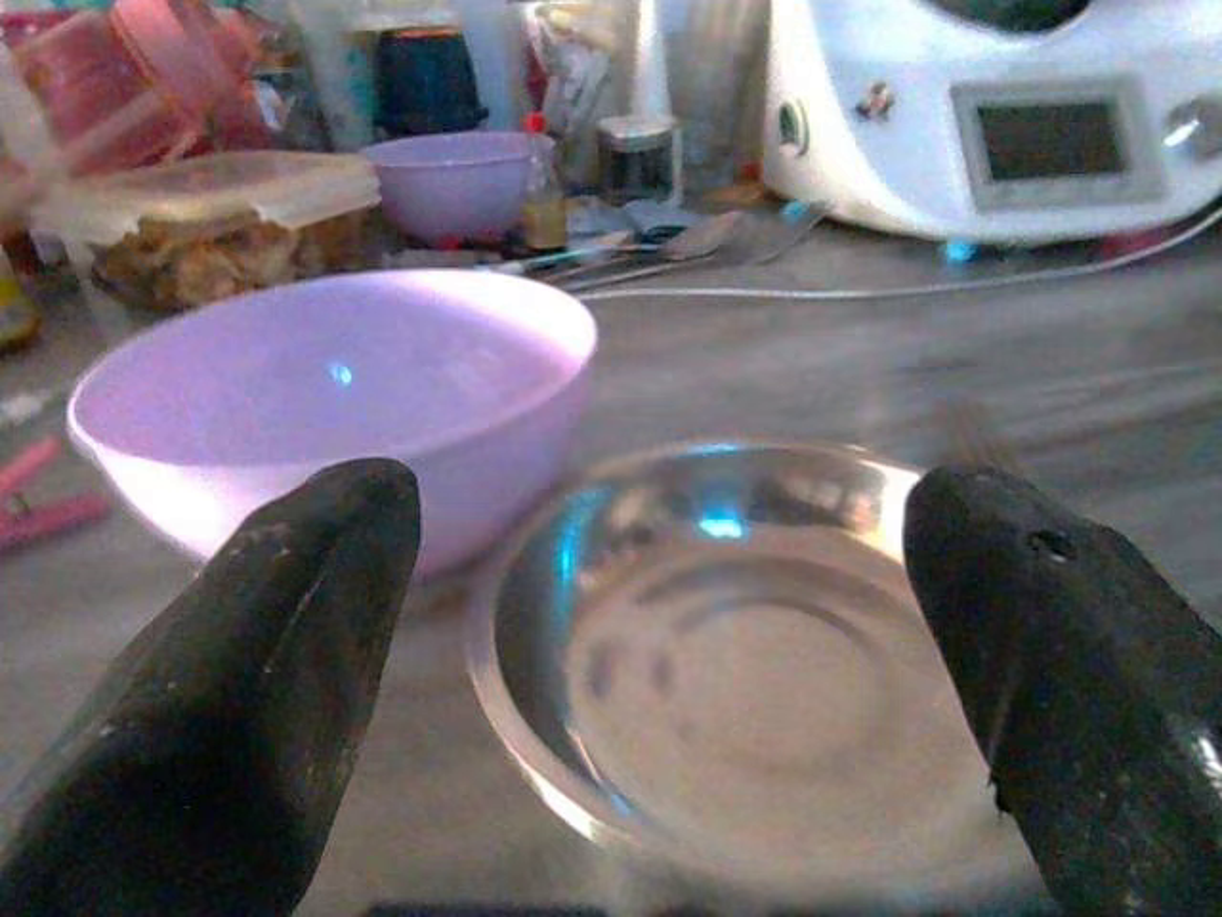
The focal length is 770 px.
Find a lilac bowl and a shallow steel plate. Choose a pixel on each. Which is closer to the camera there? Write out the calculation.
Lilac bowl: pixel (342, 405), depth: about 25.2 cm
Shallow steel plate: pixel (736, 650), depth: about 18.8 cm
Comparison: 18.8 < 25.2
Answer: shallow steel plate
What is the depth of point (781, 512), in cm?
21.5
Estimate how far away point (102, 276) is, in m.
0.41
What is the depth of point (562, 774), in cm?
13.6
